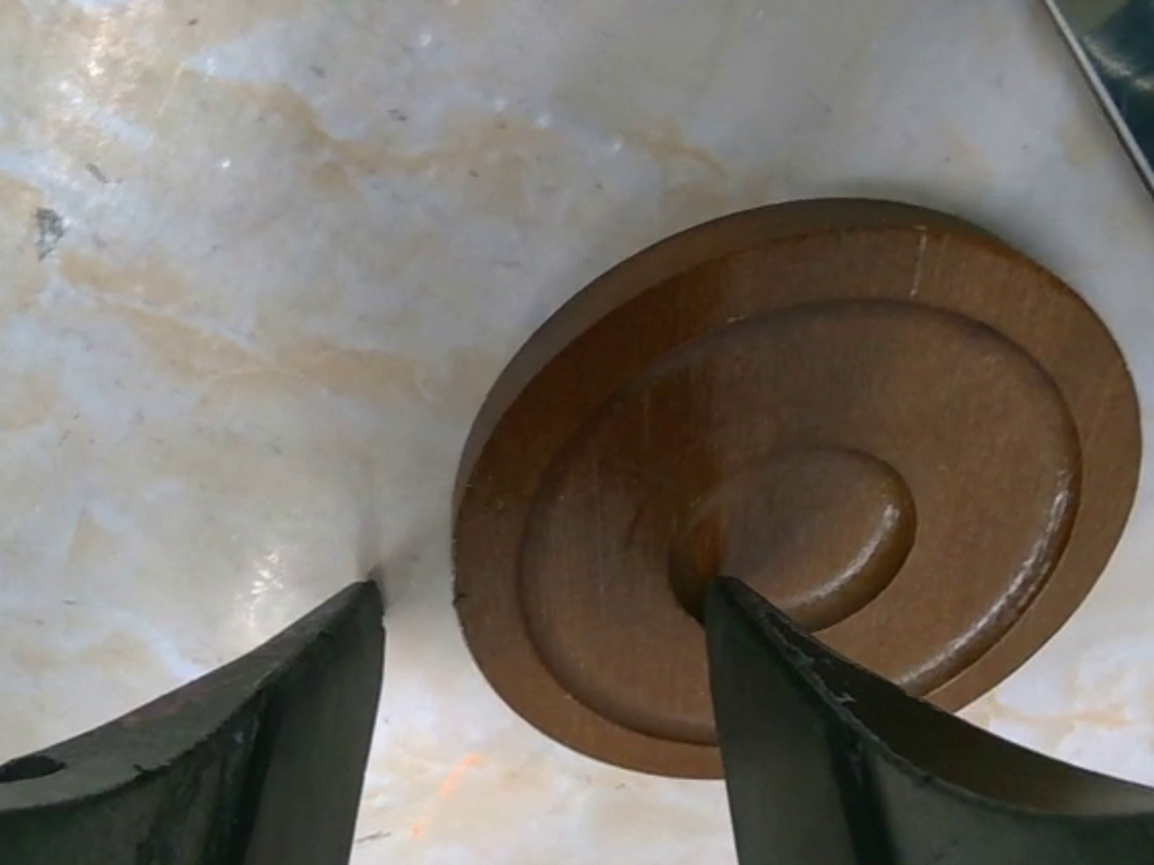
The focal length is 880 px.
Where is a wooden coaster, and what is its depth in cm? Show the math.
Location: (819, 408)
Endpoints: (456, 573), (1131, 378)
Size in the image = sqrt((1131 - 456)^2 + (573 - 378)^2) = 703 px
True size ≈ 10.6 cm
Distance = focal length * true size / size in the image = 880 * 10.6 / 703 = 13.3 cm
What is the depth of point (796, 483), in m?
0.137
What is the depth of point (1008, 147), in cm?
11.6
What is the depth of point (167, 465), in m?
0.131
